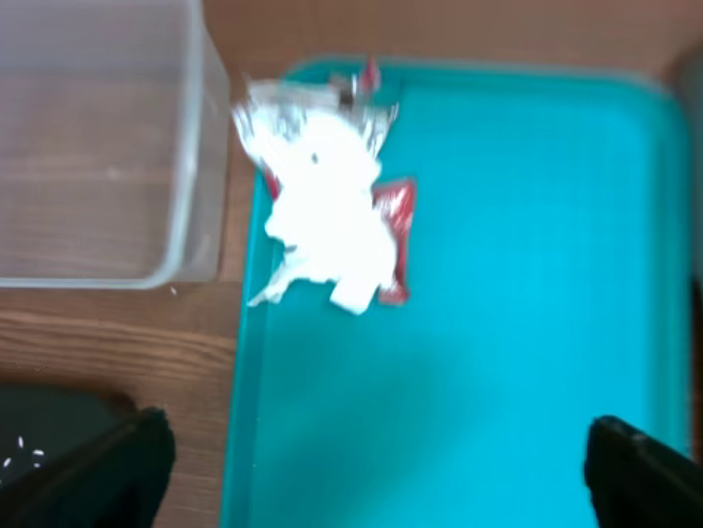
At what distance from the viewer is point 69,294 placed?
36.0 centimetres

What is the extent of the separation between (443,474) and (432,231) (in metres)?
0.170

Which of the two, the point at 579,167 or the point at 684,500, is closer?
the point at 684,500

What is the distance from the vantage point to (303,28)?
1.231 ft

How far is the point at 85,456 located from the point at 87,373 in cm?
32.1

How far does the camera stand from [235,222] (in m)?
0.358

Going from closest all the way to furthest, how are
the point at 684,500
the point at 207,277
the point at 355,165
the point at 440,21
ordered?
the point at 684,500 < the point at 355,165 < the point at 207,277 < the point at 440,21

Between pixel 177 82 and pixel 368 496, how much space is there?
0.336 m

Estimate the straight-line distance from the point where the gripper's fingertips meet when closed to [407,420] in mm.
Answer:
248

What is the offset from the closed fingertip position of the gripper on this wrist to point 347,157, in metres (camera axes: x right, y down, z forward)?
(-0.007, -0.104, 0.221)

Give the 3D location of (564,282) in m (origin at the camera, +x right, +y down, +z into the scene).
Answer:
(0.154, 0.013, 0.334)

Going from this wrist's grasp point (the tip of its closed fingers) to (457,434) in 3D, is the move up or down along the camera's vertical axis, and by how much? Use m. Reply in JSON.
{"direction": "down", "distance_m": 0.084}

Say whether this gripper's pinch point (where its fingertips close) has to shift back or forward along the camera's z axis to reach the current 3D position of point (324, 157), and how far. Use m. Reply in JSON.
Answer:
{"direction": "forward", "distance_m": 0.221}

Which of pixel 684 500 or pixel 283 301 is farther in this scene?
pixel 283 301

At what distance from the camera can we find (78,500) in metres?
0.069

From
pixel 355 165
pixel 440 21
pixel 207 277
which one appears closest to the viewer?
pixel 355 165

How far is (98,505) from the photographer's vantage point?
7.4 centimetres

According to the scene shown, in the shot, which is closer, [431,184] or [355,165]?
[355,165]

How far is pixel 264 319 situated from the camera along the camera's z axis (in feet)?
1.129

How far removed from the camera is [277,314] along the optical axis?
346mm

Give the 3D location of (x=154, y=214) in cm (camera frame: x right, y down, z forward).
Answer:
(-14.6, -3.6, 36.3)

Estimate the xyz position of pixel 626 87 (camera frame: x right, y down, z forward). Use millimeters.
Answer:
(205, -132, 340)

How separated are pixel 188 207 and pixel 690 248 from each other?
1.095 feet

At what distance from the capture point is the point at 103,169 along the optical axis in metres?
0.370

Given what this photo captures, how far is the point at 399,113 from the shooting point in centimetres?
35.8

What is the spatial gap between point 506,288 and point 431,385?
0.286 feet

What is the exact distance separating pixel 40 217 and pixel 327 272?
0.228m
